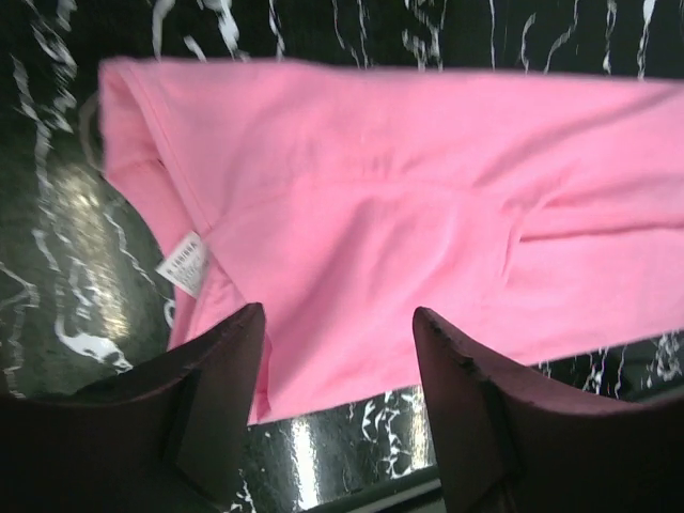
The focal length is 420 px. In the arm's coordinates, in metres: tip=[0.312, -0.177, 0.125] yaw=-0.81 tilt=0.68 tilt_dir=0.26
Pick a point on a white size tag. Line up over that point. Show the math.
White size tag: pixel (184, 267)
Going straight down, the gripper lands at: (278, 248)
Gap right in the picture ≈ -0.051 m
Gap up in the picture ≈ -0.010 m
Picture right, in the arm's axes = (cos(yaw), sin(yaw)) = (cos(-0.81), sin(-0.81)) = (0.689, -0.724)
Picture up, in the arm's axes = (-sin(yaw), cos(yaw)) = (0.724, 0.689)
Move = gap right × picture right + gap up × picture up = -0.051 × (0.689, -0.724) + (-0.010) × (0.724, 0.689) = (-0.042, 0.030) m
Target = tip + move = (0.312, -0.177) + (-0.042, 0.030) = (0.270, -0.147) m
Length of the move = √((-0.042)² + 0.030²) = 0.052 m
Lined up before moving (within 0.02 m)? 0.052 ≥ 0.02, so no
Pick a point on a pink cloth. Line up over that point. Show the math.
Pink cloth: pixel (511, 203)
Going straight down, the gripper lands at: (278, 248)
Gap right in the picture ≈ 0.159 m
Gap up in the picture ≈ 0.019 m
Picture right, in the arm's axes = (cos(yaw), sin(yaw)) = (cos(-0.81), sin(-0.81)) = (0.689, -0.724)
Picture up, in the arm's axes = (-sin(yaw), cos(yaw)) = (0.724, 0.689)
Move = gap right × picture right + gap up × picture up = 0.159 × (0.689, -0.724) + 0.019 × (0.724, 0.689) = (0.123, -0.102) m
Target = tip + move = (0.312, -0.177) + (0.123, -0.102) = (0.435, -0.279) m
Length of the move = √(0.123² + (-0.102)²) = 0.160 m
Lined up before moving (within 0.02 m)? 0.160 ≥ 0.02, so no
